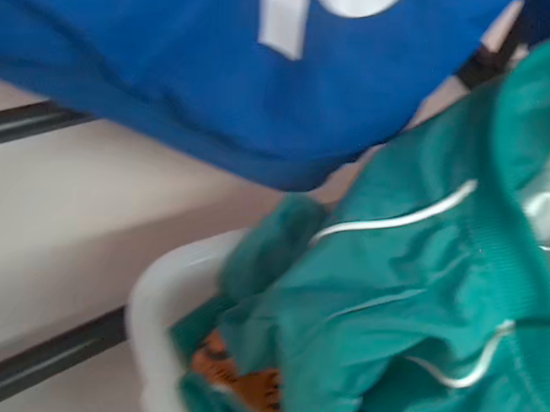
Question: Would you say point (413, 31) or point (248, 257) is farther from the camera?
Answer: point (248, 257)

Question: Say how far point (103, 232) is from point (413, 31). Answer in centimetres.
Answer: approximately 26.7 centimeters

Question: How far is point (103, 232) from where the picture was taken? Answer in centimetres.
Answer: approximately 44.3 centimeters

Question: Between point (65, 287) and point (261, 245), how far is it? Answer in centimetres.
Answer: approximately 16.1 centimeters

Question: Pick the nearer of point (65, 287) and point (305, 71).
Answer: point (305, 71)

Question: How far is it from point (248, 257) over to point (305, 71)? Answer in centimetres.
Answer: approximately 9.5 centimeters

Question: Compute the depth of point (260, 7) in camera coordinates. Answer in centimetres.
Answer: approximately 29.5 centimeters

